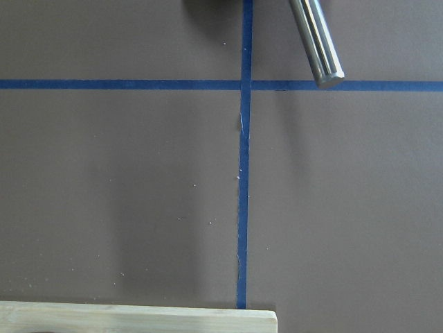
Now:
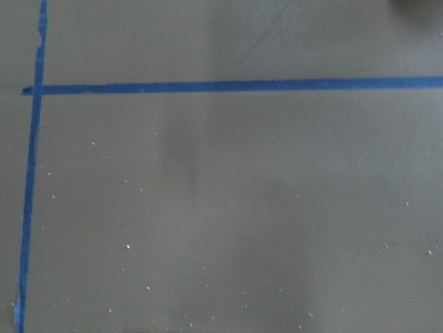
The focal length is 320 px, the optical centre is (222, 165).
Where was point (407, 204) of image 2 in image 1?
[194, 185]
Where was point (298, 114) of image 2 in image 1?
[110, 110]
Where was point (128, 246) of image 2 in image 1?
out of view
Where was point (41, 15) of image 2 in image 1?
out of view
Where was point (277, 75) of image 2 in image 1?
[92, 75]
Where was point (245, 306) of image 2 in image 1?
[70, 269]
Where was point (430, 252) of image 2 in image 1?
[211, 222]
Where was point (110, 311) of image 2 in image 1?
out of view
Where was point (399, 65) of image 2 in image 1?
[190, 69]
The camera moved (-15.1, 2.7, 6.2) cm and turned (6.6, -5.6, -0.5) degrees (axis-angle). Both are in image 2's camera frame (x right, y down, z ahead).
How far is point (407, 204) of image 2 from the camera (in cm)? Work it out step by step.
Match in image 1: (194, 185)
Lens distortion: small
Without the rotation = (194, 185) rotated by (-6.6, 5.6, 0.5) degrees = (225, 222)
Parallax in x = 225 - 407 = -182 px
Pixels from centre = 225 - 222 = 3 px
Depth = (focal length × move right - pixels from centre × move ahead) / parallax = (320 × (-15.1) - 3 × 6.2) / (-182) = (-4832 - 18.6) / (-182) = -4850.6 / (-182) = 26.7 cm
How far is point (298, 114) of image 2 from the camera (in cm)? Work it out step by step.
Match in image 1: (110, 110)
Lens distortion: small
Without the rotation = (110, 110) rotated by (-6.6, 5.6, 0.5) degrees = (146, 148)
Parallax in x = 146 - 298 = -152 px
Pixels from centre = 146 - 222 = -76 px
Depth = (focal length × move right - pixels from centre × move ahead) / parallax = (320 × (-15.1) - (-76) × 6.2) / (-152) = (-4832 - (-471.2)) / (-152) = -4360.8 / (-152) = 28.7 cm
